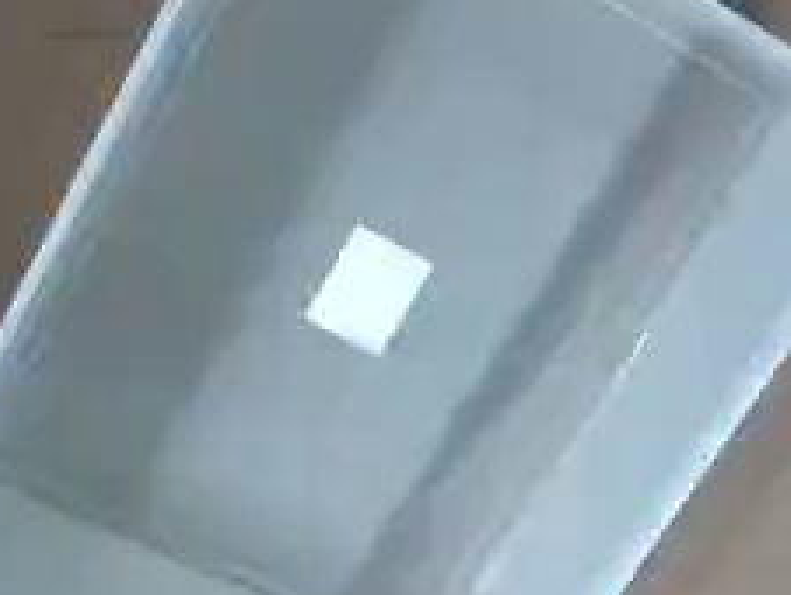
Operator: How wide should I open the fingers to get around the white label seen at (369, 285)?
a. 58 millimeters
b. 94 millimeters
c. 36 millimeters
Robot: c
